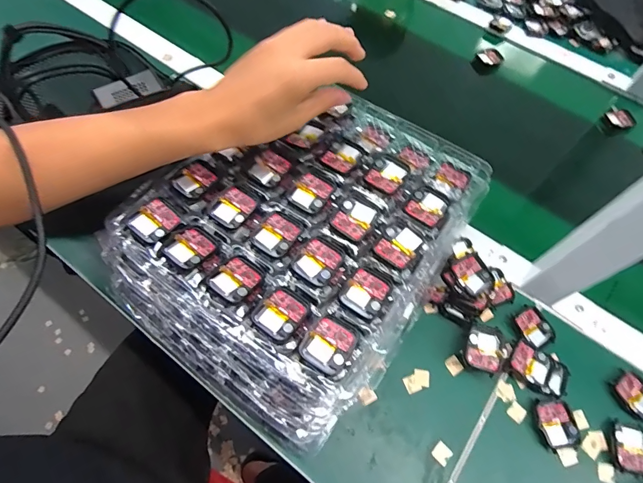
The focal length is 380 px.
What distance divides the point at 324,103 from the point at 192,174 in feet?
0.477

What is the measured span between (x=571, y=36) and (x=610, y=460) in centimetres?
69.2

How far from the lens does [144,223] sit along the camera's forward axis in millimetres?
348

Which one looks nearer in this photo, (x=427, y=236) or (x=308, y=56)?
(x=308, y=56)

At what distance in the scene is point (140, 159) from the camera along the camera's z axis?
33.9 cm

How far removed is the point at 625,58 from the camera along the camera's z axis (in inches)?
27.70

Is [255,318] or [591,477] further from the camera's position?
[591,477]

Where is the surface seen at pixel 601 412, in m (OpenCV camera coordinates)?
(0.288, 0.176, 0.396)

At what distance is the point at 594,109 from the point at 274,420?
2.402 ft

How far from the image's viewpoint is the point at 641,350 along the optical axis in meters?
0.424

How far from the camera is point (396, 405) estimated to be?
391mm

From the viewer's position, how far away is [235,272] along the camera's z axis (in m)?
0.333

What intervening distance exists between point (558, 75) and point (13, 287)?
1.436 m

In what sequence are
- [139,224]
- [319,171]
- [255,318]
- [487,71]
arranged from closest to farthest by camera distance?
[255,318]
[139,224]
[319,171]
[487,71]

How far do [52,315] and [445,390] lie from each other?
1.119 metres

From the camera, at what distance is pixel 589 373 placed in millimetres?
414

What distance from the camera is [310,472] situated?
0.359 meters

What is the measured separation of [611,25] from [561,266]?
0.571 m

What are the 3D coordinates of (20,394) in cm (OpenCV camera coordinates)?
(-77.0, 39.1, 98.4)

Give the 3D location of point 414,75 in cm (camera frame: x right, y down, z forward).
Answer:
(17.6, -31.2, 72.6)

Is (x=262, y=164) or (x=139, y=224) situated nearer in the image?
(x=139, y=224)

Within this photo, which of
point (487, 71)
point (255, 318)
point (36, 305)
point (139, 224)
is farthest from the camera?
point (36, 305)

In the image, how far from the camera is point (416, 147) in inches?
16.68
